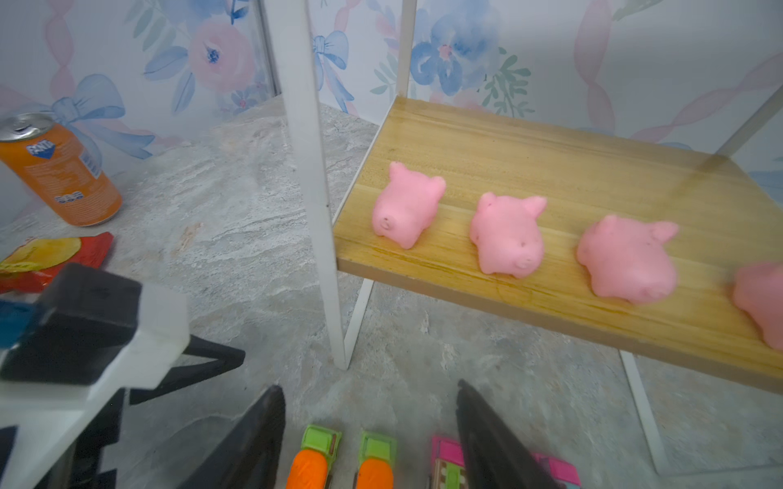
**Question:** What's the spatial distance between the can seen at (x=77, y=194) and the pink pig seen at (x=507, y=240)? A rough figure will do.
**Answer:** I get 18 inches.

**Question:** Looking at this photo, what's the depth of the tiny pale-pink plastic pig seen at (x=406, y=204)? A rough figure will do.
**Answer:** 5 inches, roughly.

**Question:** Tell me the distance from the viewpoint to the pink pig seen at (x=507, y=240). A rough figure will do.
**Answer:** The pink pig seen at (x=507, y=240) sits about 5 inches away.

